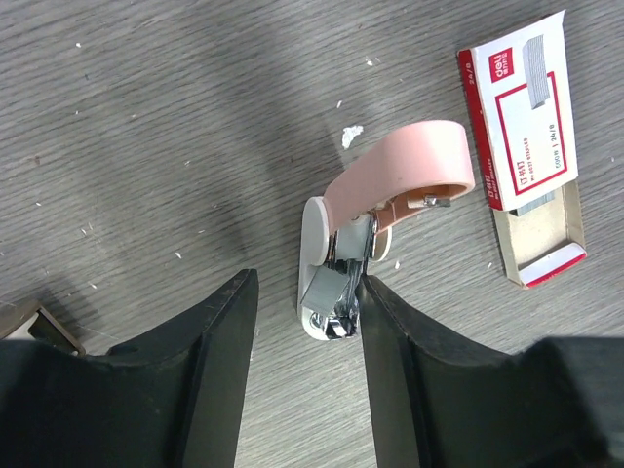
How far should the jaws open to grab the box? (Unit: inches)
1.6 inches
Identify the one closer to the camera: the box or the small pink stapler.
the small pink stapler
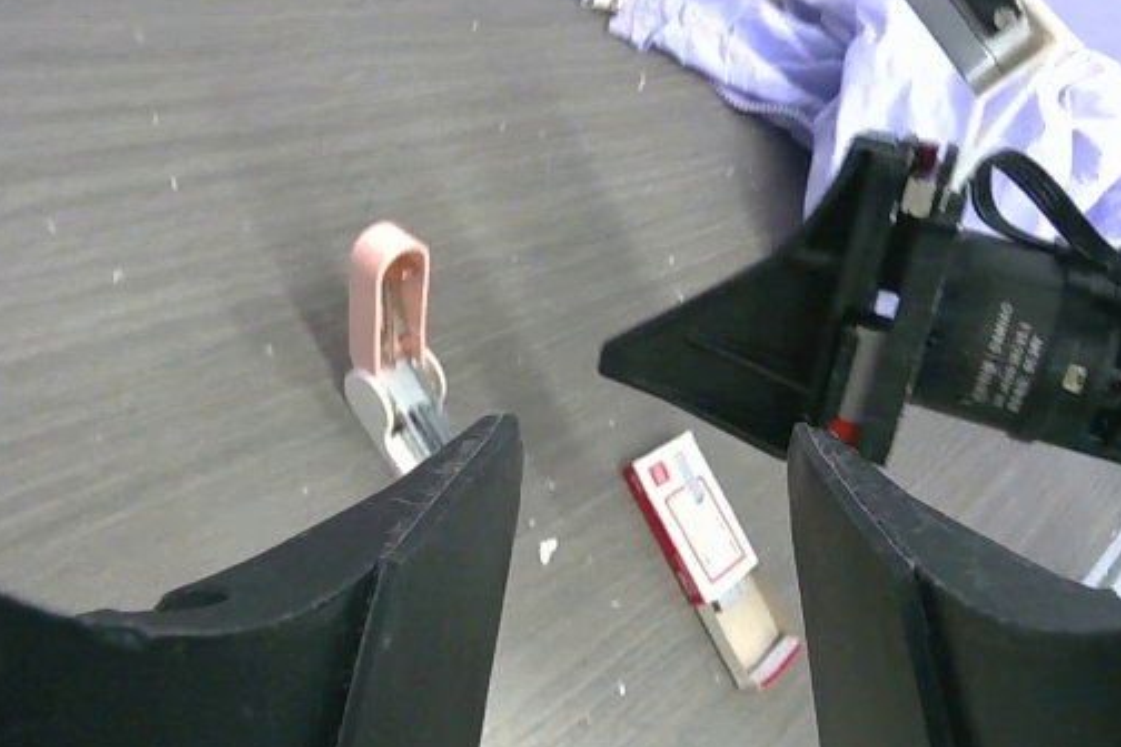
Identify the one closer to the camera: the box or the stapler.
the stapler
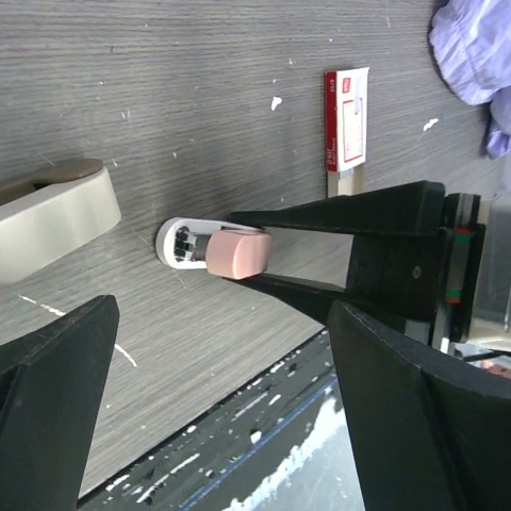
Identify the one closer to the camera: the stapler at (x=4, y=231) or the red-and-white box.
the stapler
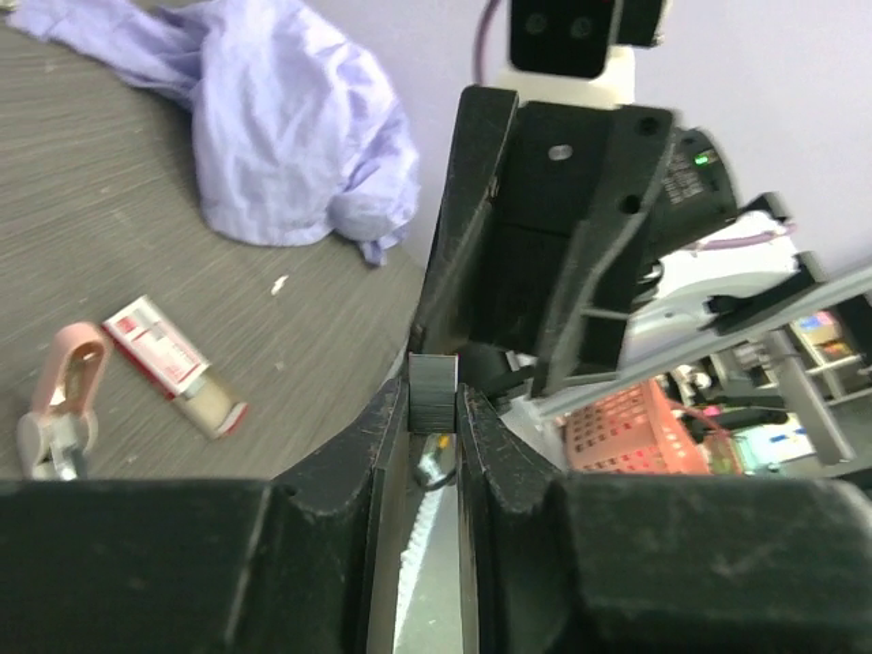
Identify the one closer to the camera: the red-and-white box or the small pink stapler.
the small pink stapler
